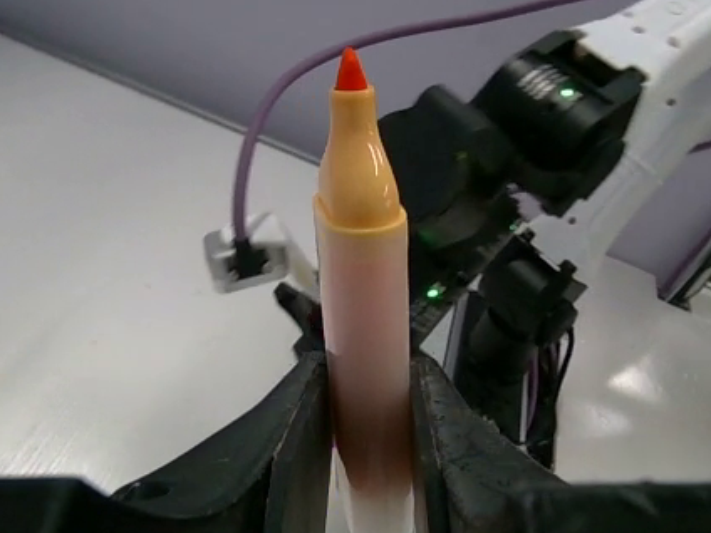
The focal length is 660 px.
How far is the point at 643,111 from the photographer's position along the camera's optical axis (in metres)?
0.370

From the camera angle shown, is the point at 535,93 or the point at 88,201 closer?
the point at 535,93

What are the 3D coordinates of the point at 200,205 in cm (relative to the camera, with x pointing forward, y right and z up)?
(71.9, -16.5, 6.5)

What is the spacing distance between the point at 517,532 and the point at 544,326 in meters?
0.561

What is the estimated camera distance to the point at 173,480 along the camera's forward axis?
79mm

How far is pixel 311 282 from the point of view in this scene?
0.389m

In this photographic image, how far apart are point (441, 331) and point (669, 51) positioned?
0.375m

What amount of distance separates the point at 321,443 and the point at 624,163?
0.480 meters

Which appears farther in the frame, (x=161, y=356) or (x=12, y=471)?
(x=161, y=356)

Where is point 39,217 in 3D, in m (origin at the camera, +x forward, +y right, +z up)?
(0.632, -0.294, 0.046)

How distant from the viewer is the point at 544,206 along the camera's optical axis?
0.362 meters

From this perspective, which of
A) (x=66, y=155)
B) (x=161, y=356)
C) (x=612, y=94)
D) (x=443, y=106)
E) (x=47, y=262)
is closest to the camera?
(x=443, y=106)

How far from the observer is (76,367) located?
0.516 meters

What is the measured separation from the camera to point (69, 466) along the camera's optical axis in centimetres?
45.3

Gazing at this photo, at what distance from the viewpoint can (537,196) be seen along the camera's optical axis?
0.354 meters

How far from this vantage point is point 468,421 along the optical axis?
0.098 metres

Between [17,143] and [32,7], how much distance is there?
303 mm

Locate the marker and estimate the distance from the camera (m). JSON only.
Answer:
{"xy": [364, 304], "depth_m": 0.118}
